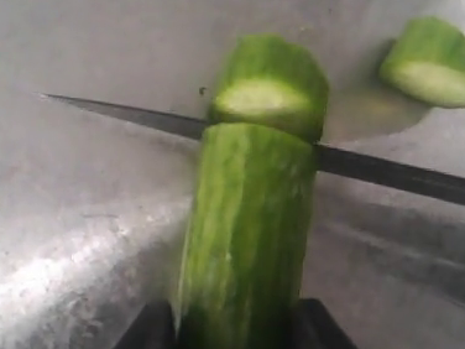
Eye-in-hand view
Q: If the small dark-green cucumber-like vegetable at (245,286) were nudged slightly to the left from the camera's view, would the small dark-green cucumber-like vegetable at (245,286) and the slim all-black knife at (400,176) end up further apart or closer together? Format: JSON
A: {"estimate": "further apart"}
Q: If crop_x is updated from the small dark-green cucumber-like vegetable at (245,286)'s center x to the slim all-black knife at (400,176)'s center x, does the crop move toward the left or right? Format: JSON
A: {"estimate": "right"}
